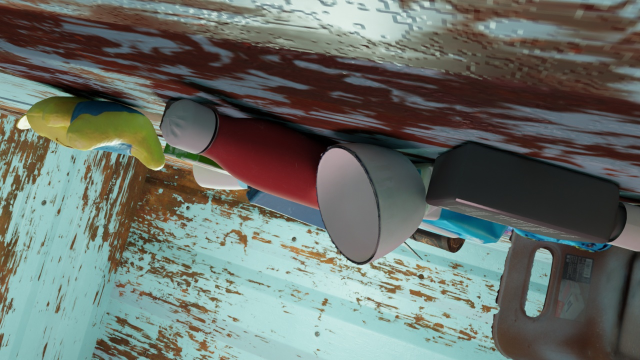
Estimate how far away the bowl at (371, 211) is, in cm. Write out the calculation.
Edge pixels: (363, 143), (363, 264)
True size parallel to the image plane ≈ 11.6 cm
Size in pixels = 264 - 143 = 121 px
Focal length ≈ 460 px
Distance = focal length × true size / size in pixels = 460 × 11.6 / 121 = 44.1 cm
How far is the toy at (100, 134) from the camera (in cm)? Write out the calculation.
Edge pixels: (18, 120), (165, 158)
True size parallel to the image plane ≈ 22.6 cm
Size in pixels = √((165 - 18)² + (158 - 120)²) = 152 px
Distance = focal length × true size / size in pixels = 460 × 22.6 / 152 = 68.4 cm
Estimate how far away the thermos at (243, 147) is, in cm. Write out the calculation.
Edge pixels: (160, 122), (316, 174)
True size parallel to the image plane ≈ 17.0 cm
Size in pixels = √((316 - 160)² + (174 - 122)²) = 164 px
Distance = focal length × true size / size in pixels = 460 × 17.0 / 164 = 47.7 cm
